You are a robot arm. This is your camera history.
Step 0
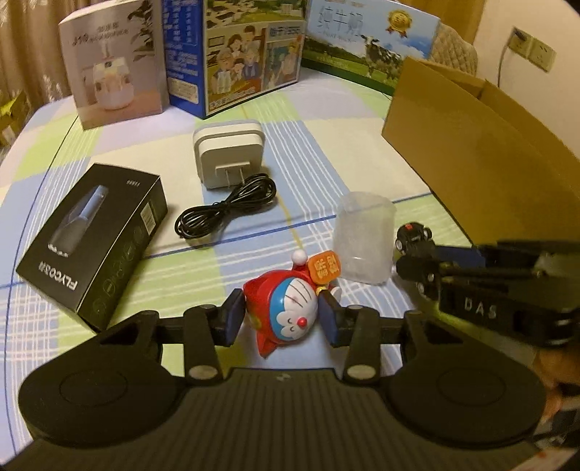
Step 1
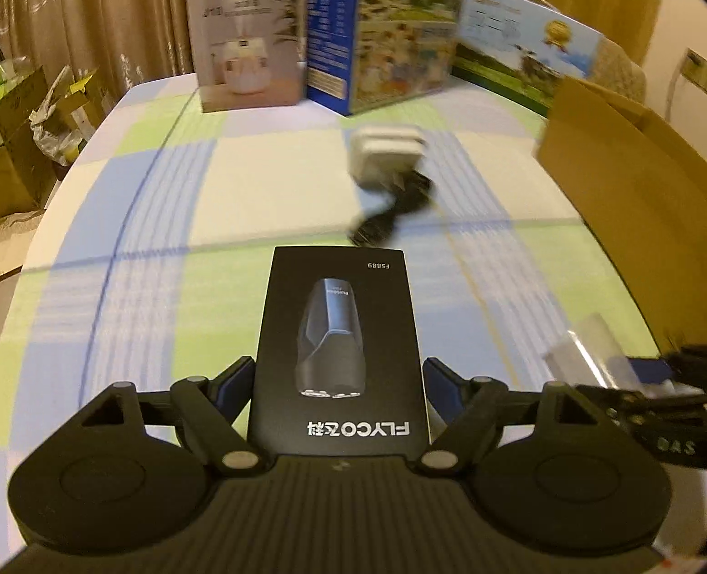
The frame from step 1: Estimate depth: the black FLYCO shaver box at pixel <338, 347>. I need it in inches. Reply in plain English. The distance between the camera and the black FLYCO shaver box at pixel <338, 347> comes out to 5.8 inches.
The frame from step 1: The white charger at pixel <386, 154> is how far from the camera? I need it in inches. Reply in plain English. In camera coordinates, the white charger at pixel <386, 154> has a depth of 10.6 inches.
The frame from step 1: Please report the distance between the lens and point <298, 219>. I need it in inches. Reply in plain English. The distance between the camera and point <298, 219> comes out to 11.0 inches.
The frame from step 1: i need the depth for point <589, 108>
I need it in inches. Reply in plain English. Seen from the camera, point <589, 108> lies at a depth of 10.5 inches.
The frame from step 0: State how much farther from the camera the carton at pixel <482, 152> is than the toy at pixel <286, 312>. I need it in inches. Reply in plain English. The front-to-back separation from the toy at pixel <286, 312> back to the carton at pixel <482, 152> is 2.6 inches.
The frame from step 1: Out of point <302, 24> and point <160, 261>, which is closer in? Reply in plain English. Measured from the camera, the closer of point <302, 24> and point <160, 261> is point <160, 261>.
